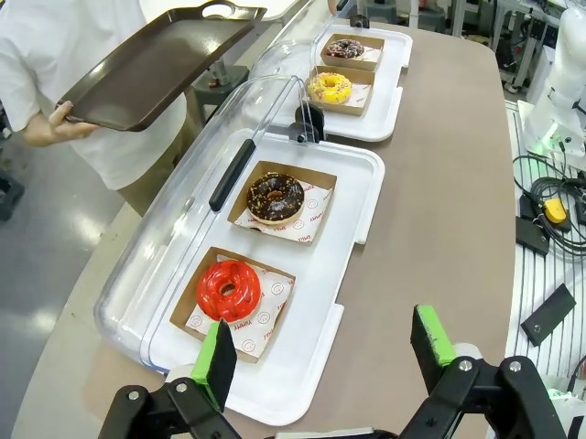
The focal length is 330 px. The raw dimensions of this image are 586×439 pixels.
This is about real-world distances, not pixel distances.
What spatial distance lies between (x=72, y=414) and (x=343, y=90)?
1.695m

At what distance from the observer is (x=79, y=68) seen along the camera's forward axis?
52.1 cm

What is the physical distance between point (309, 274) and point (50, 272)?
179.0 cm

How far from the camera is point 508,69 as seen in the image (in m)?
1.937

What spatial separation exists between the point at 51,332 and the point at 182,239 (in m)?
1.640

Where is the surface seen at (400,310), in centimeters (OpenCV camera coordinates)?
(15.4, 12.2, 44.1)

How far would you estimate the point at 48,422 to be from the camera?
1102 millimetres

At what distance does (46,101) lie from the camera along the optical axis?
1.780 feet

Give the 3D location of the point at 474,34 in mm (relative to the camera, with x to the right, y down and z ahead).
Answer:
(1490, -1546, 2095)

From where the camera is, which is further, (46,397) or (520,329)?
(46,397)

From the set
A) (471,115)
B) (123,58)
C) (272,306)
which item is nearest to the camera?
(272,306)

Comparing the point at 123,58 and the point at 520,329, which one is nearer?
the point at 520,329

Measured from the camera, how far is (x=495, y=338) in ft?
1.300

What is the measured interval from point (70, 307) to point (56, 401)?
19.76 inches

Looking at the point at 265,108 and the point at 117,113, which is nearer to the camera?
the point at 265,108

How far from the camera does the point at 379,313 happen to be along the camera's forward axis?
1.451 feet

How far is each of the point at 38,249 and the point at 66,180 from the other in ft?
1.750

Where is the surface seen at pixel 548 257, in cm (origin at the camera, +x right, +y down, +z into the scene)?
(57.4, 7.4, 58.1)

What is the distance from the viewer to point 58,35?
0.442m

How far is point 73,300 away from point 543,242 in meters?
1.925

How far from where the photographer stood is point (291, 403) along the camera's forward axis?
0.376m

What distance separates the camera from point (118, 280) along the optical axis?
1.033ft

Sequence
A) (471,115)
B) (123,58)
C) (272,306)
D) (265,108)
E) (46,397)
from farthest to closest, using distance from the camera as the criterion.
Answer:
(46,397)
(471,115)
(123,58)
(272,306)
(265,108)
